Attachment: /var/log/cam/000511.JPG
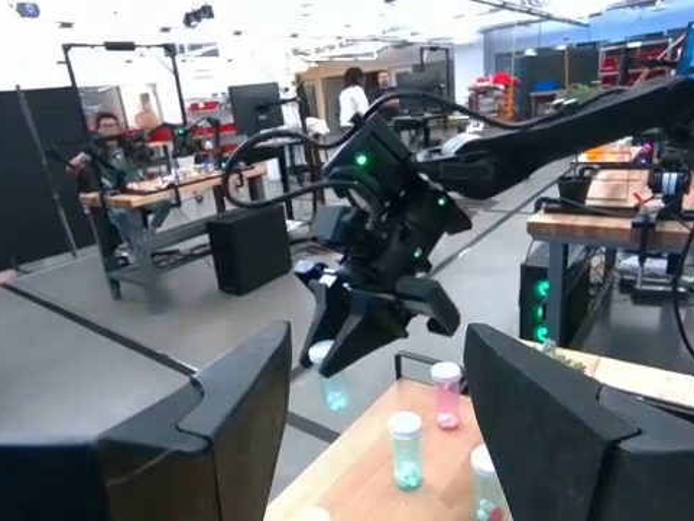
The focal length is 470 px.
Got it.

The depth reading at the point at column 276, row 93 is 4.2 m.
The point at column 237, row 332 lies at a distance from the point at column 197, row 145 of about 1.7 m.
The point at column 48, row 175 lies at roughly 4.1 m from the camera.
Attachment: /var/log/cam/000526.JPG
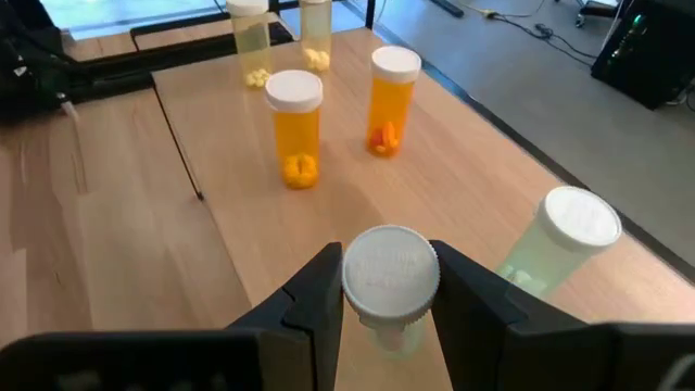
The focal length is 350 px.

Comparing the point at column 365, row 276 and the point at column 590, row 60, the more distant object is the point at column 590, row 60.
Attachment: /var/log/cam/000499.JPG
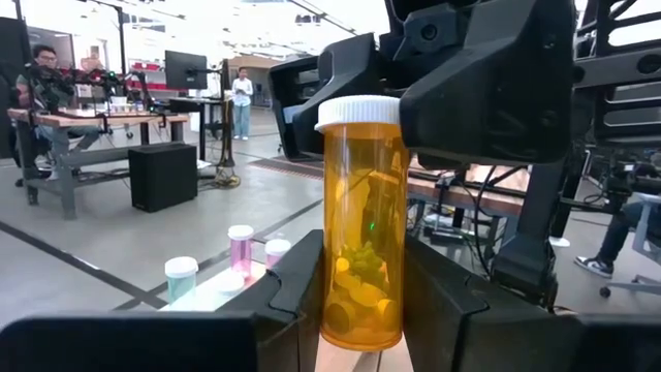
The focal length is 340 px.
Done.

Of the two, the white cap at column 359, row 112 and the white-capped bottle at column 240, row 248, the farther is the white-capped bottle.
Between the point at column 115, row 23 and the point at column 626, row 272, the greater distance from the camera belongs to the point at column 115, row 23.
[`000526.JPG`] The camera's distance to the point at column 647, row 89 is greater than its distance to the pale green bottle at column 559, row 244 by 2.0 m.
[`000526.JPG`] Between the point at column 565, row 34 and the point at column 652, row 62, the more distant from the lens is the point at column 565, row 34.
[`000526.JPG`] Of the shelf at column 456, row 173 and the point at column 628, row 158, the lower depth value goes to the shelf at column 456, row 173.
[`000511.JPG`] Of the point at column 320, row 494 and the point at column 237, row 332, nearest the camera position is the point at column 320, row 494.
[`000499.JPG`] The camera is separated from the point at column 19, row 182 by 3.3 m.
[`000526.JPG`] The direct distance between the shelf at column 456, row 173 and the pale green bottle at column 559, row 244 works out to 0.1 m.
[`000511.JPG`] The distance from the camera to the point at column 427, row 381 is 0.5 m.
